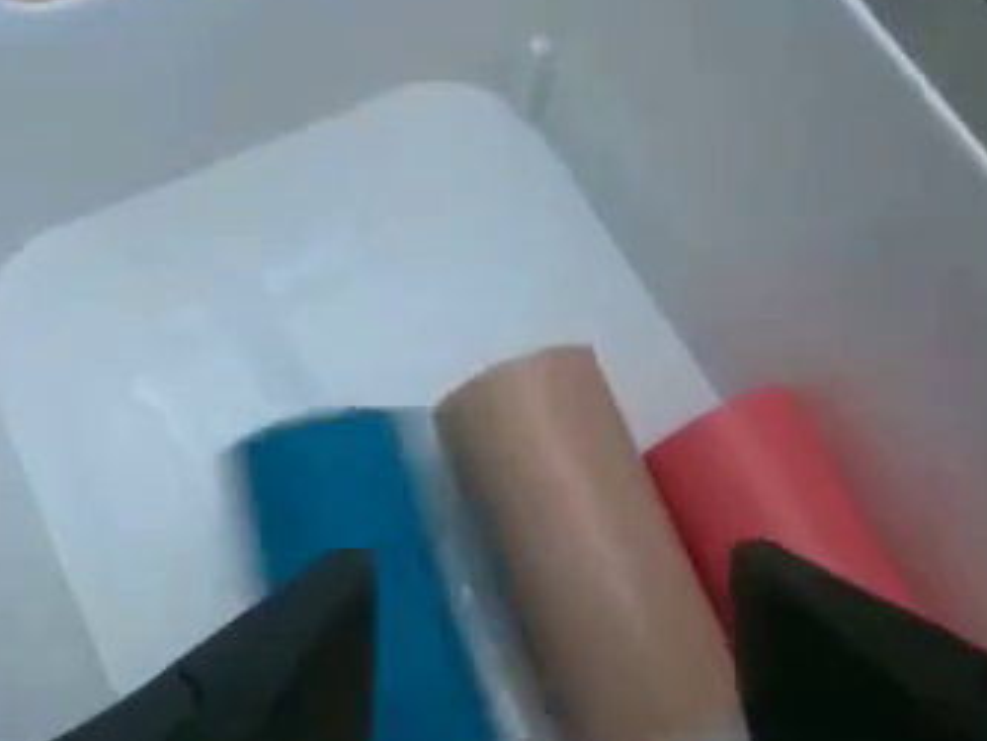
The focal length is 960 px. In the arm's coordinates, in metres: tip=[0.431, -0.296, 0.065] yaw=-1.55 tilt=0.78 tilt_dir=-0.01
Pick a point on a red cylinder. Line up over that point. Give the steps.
Red cylinder: at (783, 490)
Where the gripper would land: (501, 677)
Error right in the image ≈ 0.042 m
Error up in the image ≈ 0.024 m
Image right, in the arm's axes = (cos(yaw), sin(yaw)) = (cos(-1.55), sin(-1.55)) = (0.021, -1.000)
Image up, in the arm's axes = (-sin(yaw), cos(yaw)) = (1.000, 0.021)
Move = error right · image right + error up · image up = 0.042 · (0.021, -1.000) + 0.024 · (1.000, 0.021) = (0.025, -0.041) m
Target = tip + move = (0.431, -0.296) + (0.025, -0.041) = (0.456, -0.337) m
Length of the move = √(0.025² + (-0.041)²) = 0.048 m
Lined up to begin with (within 0.02 m)? 0.048 ≥ 0.02, so no
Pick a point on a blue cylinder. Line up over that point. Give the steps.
Blue cylinder: at (416, 662)
Where the gripper would land: (501, 677)
Error right in the image ≈ -0.015 m
Error up in the image ≈ -0.003 m
Image right, in the arm's axes = (cos(yaw), sin(yaw)) = (cos(-1.55), sin(-1.55)) = (0.021, -1.000)
Image up, in the arm's axes = (-sin(yaw), cos(yaw)) = (1.000, 0.021)
Move = error right · image right + error up · image up = -0.015 · (0.021, -1.000) + (-0.003) · (1.000, 0.021) = (-0.003, 0.015) m
Target = tip + move = (0.431, -0.296) + (-0.003, 0.015) = (0.428, -0.281) m
Length of the move = √((-0.003)² + 0.015²) = 0.015 m
Lined up to begin with (within 0.02 m)? 0.015 < 0.02, so yes
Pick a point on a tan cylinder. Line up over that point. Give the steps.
Tan cylinder: at (576, 582)
Where the gripper would land: (501, 677)
Error right in the image ≈ 0.009 m
Error up in the image ≈ 0.010 m
Image right, in the arm's axes = (cos(yaw), sin(yaw)) = (cos(-1.55), sin(-1.55)) = (0.021, -1.000)
Image up, in the arm's axes = (-sin(yaw), cos(yaw)) = (1.000, 0.021)
Move = error right · image right + error up · image up = 0.009 · (0.021, -1.000) + 0.010 · (1.000, 0.021) = (0.010, -0.009) m
Target = tip + move = (0.431, -0.296) + (0.010, -0.009) = (0.441, -0.305) m
Length of the move = √(0.010² + (-0.009)²) = 0.013 m
Lined up to begin with (within 0.02 m)? 0.013 < 0.02, so yes
